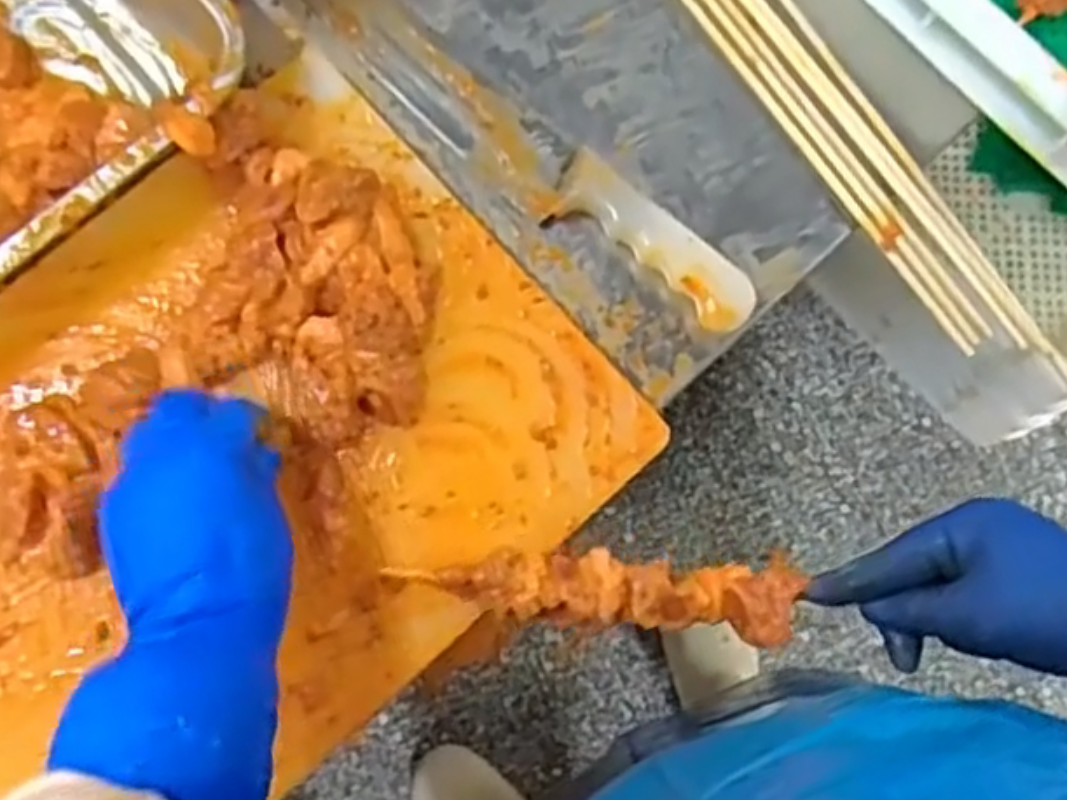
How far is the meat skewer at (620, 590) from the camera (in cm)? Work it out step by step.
Edges: (382, 574), (802, 596)
Real span ≈ 19.0 cm
Apparent span = √((802 - 382)² + (596 - 574)²) = 421 px
Focal length ≈ 1070 px
Depth = focal length × real span / apparent span = 1070 × 19.0 / 421 = 48.3 cm
